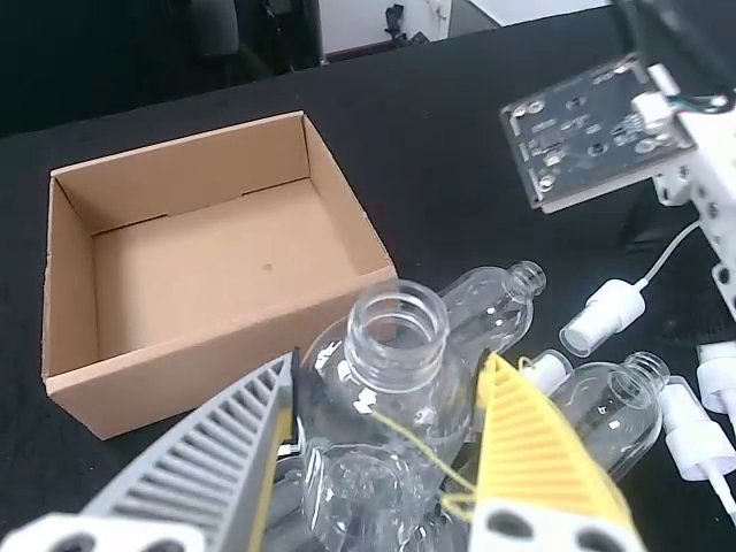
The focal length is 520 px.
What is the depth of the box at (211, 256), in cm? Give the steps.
True size ≈ 16.6 cm
Edge pixels: (44, 317), (359, 204)
Size in the image = √((359 − 44)² + (317 − 204)²) = 335 px
Depth = focal length × true size / size in the image = 520 × 16.6 / 335 = 25.8 cm
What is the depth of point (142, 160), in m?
0.323
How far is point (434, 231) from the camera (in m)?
0.335
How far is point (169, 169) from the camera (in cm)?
33.3
